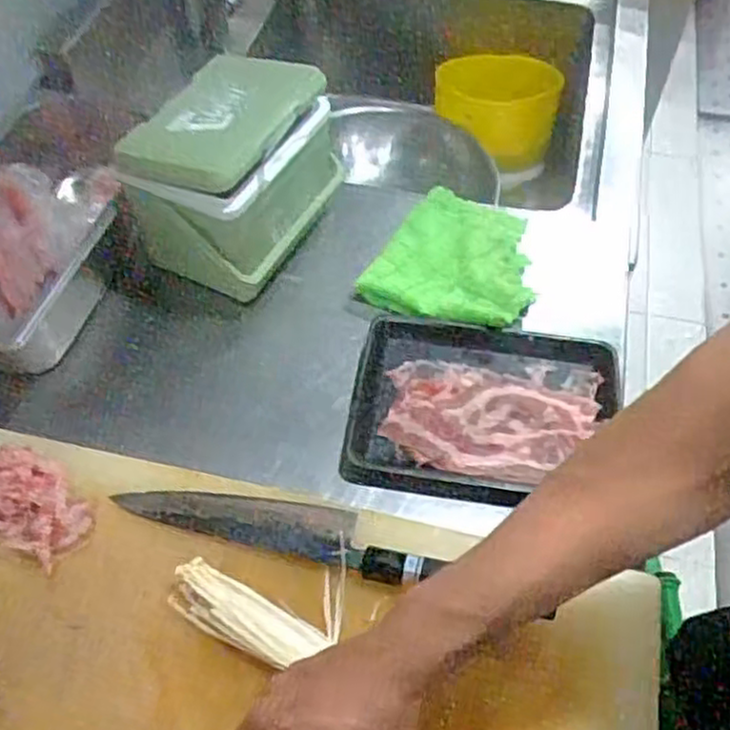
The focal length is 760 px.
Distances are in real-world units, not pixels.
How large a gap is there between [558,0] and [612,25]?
0.104m

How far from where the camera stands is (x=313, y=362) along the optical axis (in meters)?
0.727

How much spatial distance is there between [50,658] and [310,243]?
433 millimetres

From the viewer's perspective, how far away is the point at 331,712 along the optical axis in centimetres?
41.0

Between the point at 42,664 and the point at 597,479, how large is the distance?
0.403 metres

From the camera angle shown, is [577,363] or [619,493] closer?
[619,493]

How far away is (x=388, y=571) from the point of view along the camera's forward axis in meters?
0.553

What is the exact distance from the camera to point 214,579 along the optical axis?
21.60 inches

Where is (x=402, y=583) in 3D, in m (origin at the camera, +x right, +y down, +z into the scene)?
(0.027, 0.157, 0.546)

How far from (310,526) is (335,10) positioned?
1134 mm

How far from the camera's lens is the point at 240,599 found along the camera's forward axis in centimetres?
54.1

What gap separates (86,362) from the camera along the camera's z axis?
70.4 centimetres

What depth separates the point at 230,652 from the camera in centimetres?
52.7

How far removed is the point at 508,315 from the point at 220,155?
0.291 m

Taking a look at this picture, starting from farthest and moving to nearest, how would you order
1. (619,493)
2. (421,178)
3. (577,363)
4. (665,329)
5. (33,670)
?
(665,329)
(421,178)
(577,363)
(33,670)
(619,493)

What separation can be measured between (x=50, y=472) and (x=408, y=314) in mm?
335

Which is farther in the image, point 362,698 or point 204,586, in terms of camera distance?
point 204,586

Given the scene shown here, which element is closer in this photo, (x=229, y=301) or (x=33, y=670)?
(x=33, y=670)

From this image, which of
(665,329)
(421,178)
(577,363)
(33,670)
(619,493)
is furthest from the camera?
(665,329)

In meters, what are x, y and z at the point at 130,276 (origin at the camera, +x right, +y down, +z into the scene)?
(-0.223, -0.084, 0.722)

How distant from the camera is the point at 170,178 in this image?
641mm

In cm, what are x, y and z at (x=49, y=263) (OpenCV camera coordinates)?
(-27.1, -8.7, 65.2)

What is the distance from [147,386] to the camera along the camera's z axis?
2.338 feet
